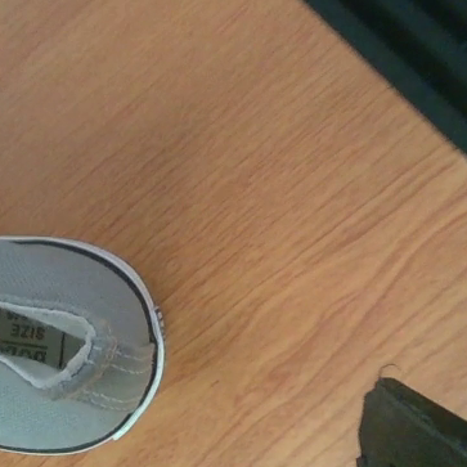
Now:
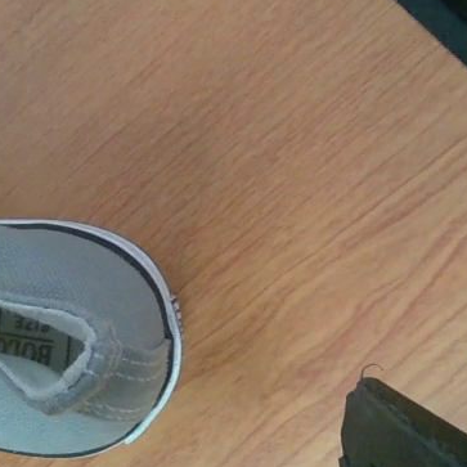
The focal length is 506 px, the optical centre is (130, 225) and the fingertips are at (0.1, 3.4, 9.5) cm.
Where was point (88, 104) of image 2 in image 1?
[79, 133]
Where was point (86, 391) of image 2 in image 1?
[87, 379]
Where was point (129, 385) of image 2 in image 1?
[122, 376]
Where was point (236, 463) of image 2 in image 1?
[212, 460]
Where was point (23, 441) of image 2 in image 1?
[21, 437]
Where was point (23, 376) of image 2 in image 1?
[29, 370]
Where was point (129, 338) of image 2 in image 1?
[121, 336]
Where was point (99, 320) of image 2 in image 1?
[97, 319]
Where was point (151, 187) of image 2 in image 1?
[136, 208]
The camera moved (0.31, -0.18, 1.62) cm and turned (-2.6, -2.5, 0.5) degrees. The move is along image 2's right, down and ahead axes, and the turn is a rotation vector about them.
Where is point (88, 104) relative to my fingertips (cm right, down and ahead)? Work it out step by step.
In image 1: (79, 133)
Lens distortion: small
Corrected for the turn = (79, 133) rotated by (2.6, 2.5, -0.5) degrees = (100, 110)
Disparity in x = 100 - 88 = 12 px
Pixels from centre = 100 - 130 = -30 px
Depth = (focal length * move right - pixels from centre * move ahead) / disparity = (506 * 0.31 - (-30) * 1.62) / 12 = (156.86 - (-48.6)) / 12 = 205.46 / 12 = 17.1 cm
Right of the camera = (x - centre x) * depth / focal length = (88 - 130) * 17.1 / 506 = -1.4 cm
Down from the camera = (y - centre y) * depth / focal length = (104 - 225) * 17.1 / 506 = -4.1 cm
From the fingertips = (right, down, depth) - fingertips = (-1.4, -4.1, 17.1) - (0.1, 3.4, 9.5) = (-1.5, -7.5, 7.6) cm
If I closed now, would that point be between the fingertips? no
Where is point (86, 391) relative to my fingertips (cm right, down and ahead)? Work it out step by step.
In image 1: (87, 379)
Lens distortion: small
Corrected for the turn = (87, 379) rotated by (2.6, 2.5, -0.5) degrees = (111, 354)
Disparity in y = 354 - 391 = -37 px
Pixels from centre = 354 - 225 = 129 px
Depth = (focal length * move down - pixels from centre * move ahead) / disparity = (506 * (-0.18) - 129 * 1.62) / (-37) = (-91.08 - 208.98) / (-37) = -300.06 / (-37) = 8.1 cm
Right of the camera = (x - centre x) * depth / focal length = (86 - 130) * 8.1 / 506 = -0.7 cm
Down from the camera = (y - centre y) * depth / focal length = (391 - 225) * 8.1 / 506 = 2.7 cm
From the fingertips = (right, down, depth) - fingertips = (-0.7, 2.7, 8.1) - (0.1, 3.4, 9.5) = (-0.8, -0.7, -1.4) cm
If I closed now, would that point be between the fingertips? maybe
